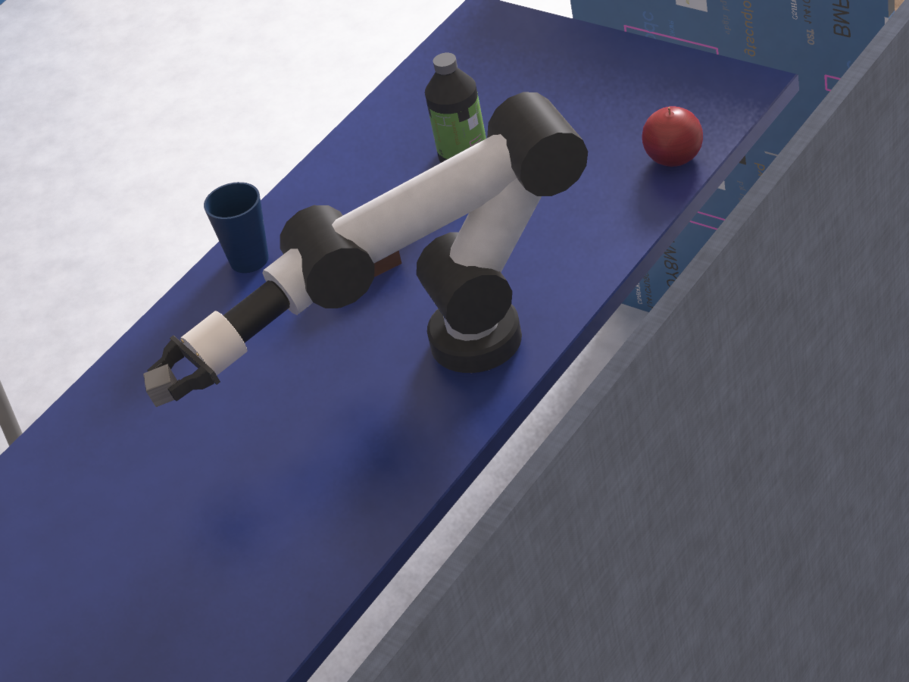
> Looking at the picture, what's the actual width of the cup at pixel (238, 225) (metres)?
0.06
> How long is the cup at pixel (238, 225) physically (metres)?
0.11
